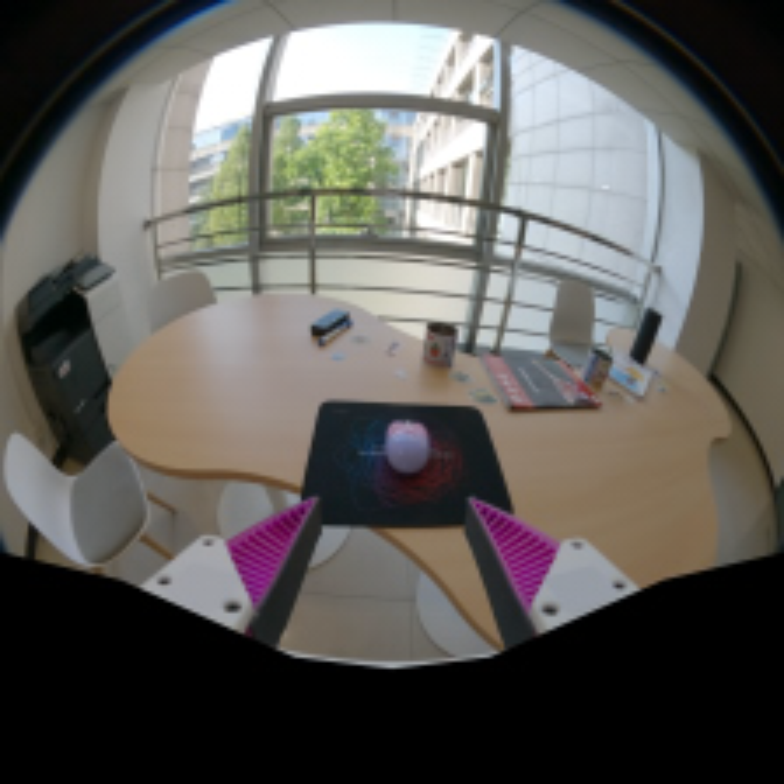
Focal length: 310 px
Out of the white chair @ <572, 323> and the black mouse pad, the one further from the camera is the white chair.
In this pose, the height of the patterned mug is 8.0 centimetres.
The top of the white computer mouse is 5.0 centimetres above the work surface.
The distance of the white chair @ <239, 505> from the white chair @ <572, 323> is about 195.6 centimetres.
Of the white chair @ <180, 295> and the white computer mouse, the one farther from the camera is the white chair.
